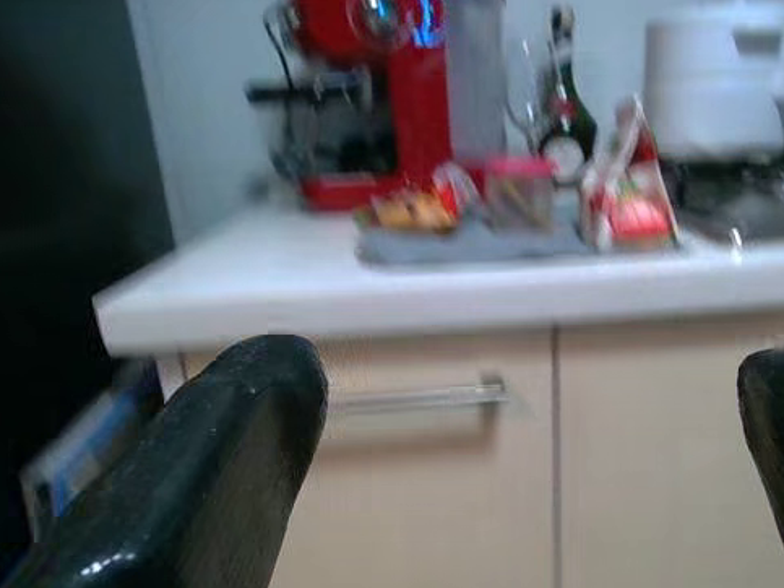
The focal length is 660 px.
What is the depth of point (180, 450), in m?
0.07
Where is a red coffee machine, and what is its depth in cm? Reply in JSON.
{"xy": [401, 39], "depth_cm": 74.9}
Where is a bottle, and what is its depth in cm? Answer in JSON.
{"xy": [567, 145], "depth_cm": 89.7}
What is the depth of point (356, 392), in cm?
51.1
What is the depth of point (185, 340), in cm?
47.2
